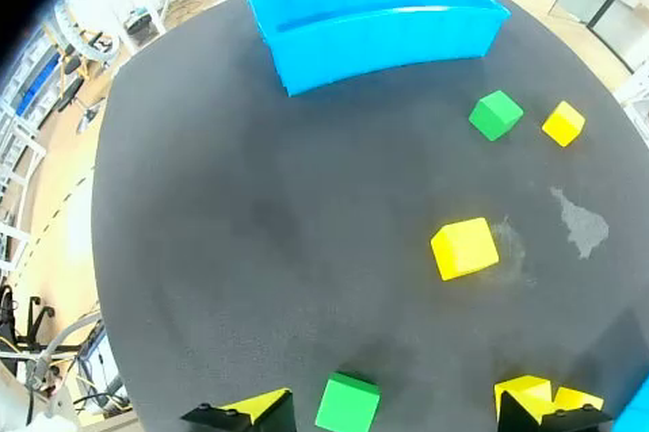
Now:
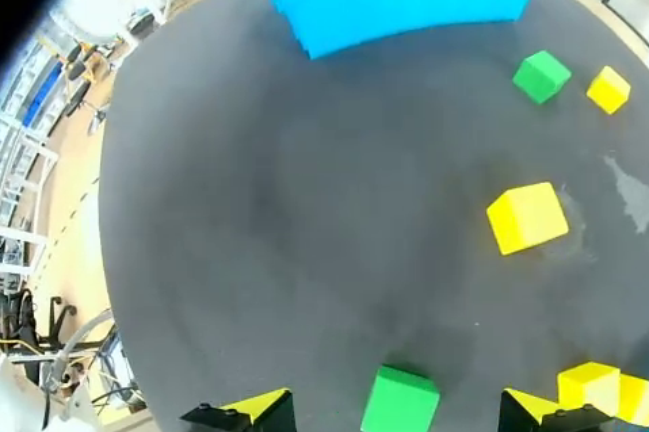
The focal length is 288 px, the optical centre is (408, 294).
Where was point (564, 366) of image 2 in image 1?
[500, 378]
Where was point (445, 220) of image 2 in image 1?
[393, 248]
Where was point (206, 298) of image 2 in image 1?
[189, 308]
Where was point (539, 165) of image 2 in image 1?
[483, 199]
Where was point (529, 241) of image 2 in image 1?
[463, 270]
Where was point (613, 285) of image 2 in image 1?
[551, 306]
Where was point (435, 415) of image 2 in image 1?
[377, 414]
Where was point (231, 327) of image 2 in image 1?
[209, 334]
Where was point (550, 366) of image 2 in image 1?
[487, 377]
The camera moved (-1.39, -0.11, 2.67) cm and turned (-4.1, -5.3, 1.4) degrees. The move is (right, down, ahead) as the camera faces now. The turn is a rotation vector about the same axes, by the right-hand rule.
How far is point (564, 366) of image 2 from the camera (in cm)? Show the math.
In image 1: (500, 378)
Lens distortion: too large to triangulate
Estimated depth ≈ 15.4 cm
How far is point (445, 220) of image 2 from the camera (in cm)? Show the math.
In image 1: (393, 248)
Lens distortion: small
Without the rotation = (393, 248) rotated by (4.1, 5.3, -1.4) degrees = (418, 227)
Shift in x = 418 - 445 = -27 px
Pixels from centre = 418 - 408 = 10 px
Depth = (focal length × move right - pixels from centre × move ahead) / shift = (288 × (-1.39) - 10 × 2.67) / (-27) = (-400.32 - 26.7) / (-27) = -427.02 / (-27) = 15.8 cm
